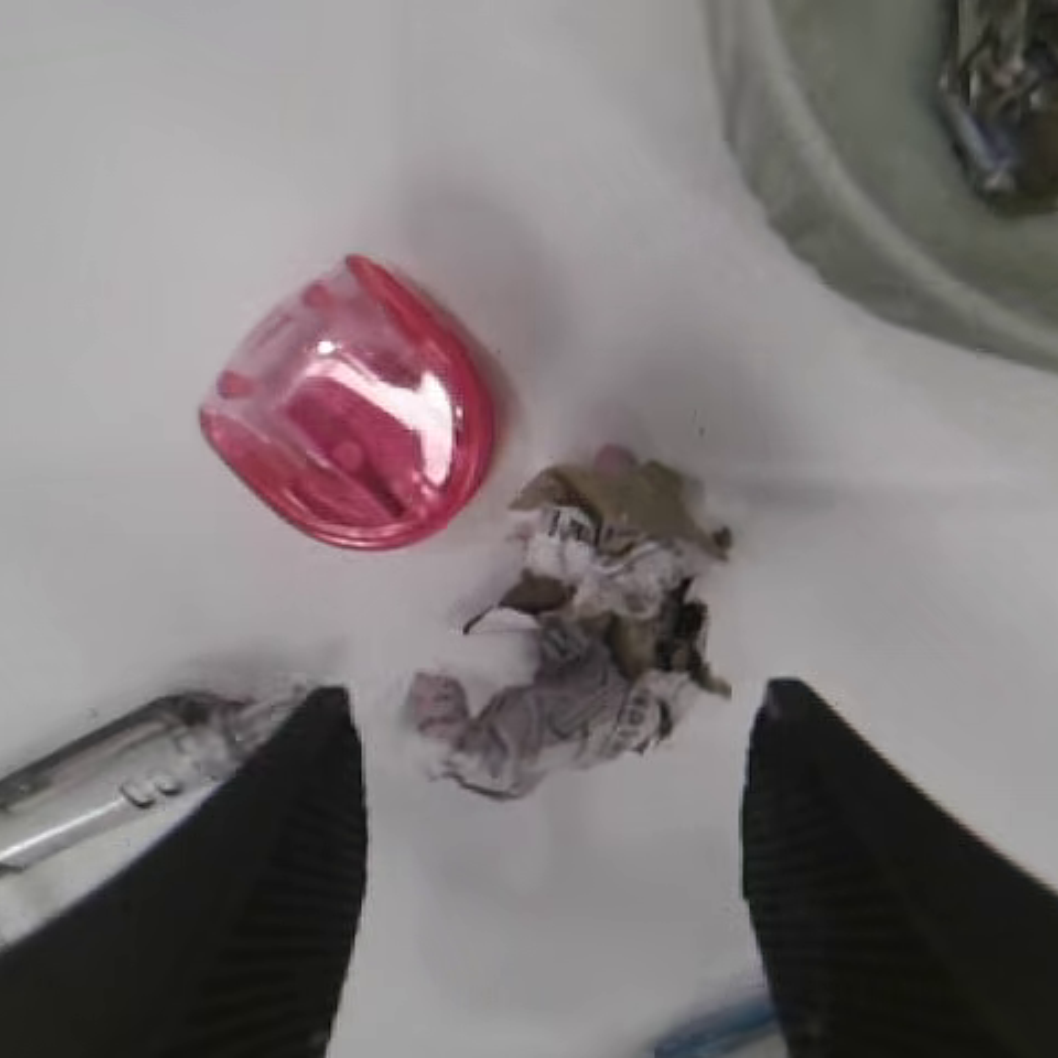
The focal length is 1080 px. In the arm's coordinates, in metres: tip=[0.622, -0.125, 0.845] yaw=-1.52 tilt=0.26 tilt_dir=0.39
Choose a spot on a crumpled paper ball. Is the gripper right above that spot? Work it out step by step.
Crumpled paper ball: at (576, 640)
Spot straight below the gripper: (565, 614)
Offset right in the image ≈ 0.002 m
Offset up in the image ≈ -0.004 m
Image right, in the arm's axes = (cos(yaw), sin(yaw)) = (cos(-1.52), sin(-1.52)) = (0.051, -0.999)
Image up, in the arm's axes = (-sin(yaw), cos(yaw)) = (0.999, 0.051)
Move = offset right * image right + offset up * image up = 0.002 * (0.051, -0.999) + (-0.004) * (0.999, 0.051) = (-0.004, -0.002) m
Target = tip + move = (0.622, -0.125) + (-0.004, -0.002) = (0.618, -0.127) m
Length of the move = sqrt((-0.004)^2 + (-0.002)^2) = 0.004 m
Lined up (within 0.02 m)? 0.004 < 0.02, so yes
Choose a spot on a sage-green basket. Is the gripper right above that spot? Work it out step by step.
Sage-green basket: at (840, 210)
Spot straight below the gripper: (565, 614)
Offset right in the image ≈ 0.041 m
Offset up in the image ≈ 0.059 m
Image right, in the arm's axes = (cos(yaw), sin(yaw)) = (cos(-1.52), sin(-1.52)) = (0.051, -0.999)
Image up, in the arm's axes = (-sin(yaw), cos(yaw)) = (0.999, 0.051)
Move = offset right * image right + offset up * image up = 0.041 * (0.051, -0.999) + 0.059 * (0.999, 0.051) = (0.061, -0.038) m
Target = tip + move = (0.622, -0.125) + (0.061, -0.038) = (0.683, -0.163) m
Length of the move = sqrt(0.061^2 + (-0.038)^2) = 0.072 m
Lined up (within 0.02 m)? 0.072 >= 0.02, so no
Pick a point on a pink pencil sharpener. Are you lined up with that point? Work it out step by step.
Pink pencil sharpener: at (351, 402)
Spot straight below the gripper: (565, 614)
Offset right in the image ≈ -0.031 m
Offset up in the image ≈ 0.031 m
Image right, in the arm's axes = (cos(yaw), sin(yaw)) = (cos(-1.52), sin(-1.52)) = (0.051, -0.999)
Image up, in the arm's axes = (-sin(yaw), cos(yaw)) = (0.999, 0.051)
Move = offset right * image right + offset up * image up = -0.031 * (0.051, -0.999) + 0.031 * (0.999, 0.051) = (0.029, 0.033) m
Target = tip + move = (0.622, -0.125) + (0.029, 0.033) = (0.651, -0.092) m
Length of the move = sqrt(0.029^2 + 0.033^2) = 0.044 m
Lined up (within 0.02 m)? 0.044 >= 0.02, so no
